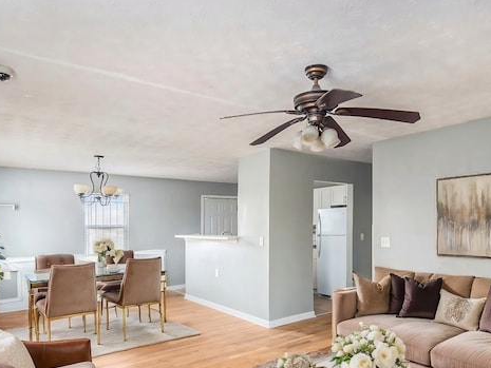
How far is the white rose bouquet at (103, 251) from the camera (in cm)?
502.7
